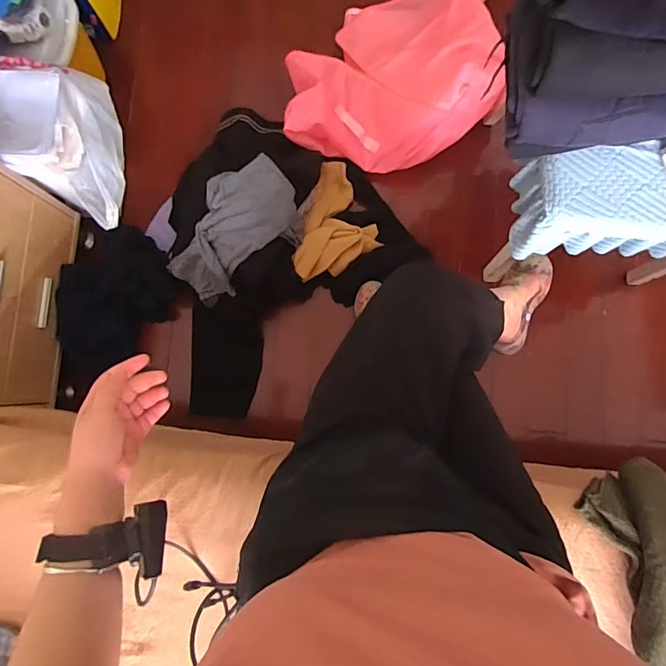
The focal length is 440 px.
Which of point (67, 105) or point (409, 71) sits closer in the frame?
point (67, 105)

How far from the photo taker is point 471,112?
110.2 centimetres

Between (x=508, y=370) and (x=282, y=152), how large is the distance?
2.727 feet

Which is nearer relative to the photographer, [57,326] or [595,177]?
[595,177]

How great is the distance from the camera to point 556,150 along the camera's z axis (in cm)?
73.6

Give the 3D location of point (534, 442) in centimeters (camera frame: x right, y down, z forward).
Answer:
(50.3, 27.4, 111.0)

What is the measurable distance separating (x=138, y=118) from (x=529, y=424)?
4.540ft

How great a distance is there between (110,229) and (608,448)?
51.25 inches

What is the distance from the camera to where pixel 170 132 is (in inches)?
52.54

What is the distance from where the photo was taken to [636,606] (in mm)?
586

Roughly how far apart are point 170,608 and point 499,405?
2.852 ft

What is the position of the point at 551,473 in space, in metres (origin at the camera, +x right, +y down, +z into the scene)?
(0.361, 0.233, 0.736)

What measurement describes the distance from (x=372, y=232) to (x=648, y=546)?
84.7 centimetres

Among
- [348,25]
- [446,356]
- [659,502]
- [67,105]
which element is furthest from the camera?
[348,25]

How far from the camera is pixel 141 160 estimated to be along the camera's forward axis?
129.0 centimetres

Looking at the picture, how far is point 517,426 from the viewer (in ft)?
3.70

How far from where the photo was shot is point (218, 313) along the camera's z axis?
1262 mm

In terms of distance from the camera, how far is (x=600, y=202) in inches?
29.14

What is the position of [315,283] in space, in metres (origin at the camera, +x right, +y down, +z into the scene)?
(-0.046, -0.133, 1.199)

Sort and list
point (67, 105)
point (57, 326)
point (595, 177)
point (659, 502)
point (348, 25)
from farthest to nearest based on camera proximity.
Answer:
point (348, 25)
point (57, 326)
point (67, 105)
point (595, 177)
point (659, 502)

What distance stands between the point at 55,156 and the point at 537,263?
1.02 meters

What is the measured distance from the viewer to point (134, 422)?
500 millimetres

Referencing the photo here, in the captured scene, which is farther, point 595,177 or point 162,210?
point 162,210
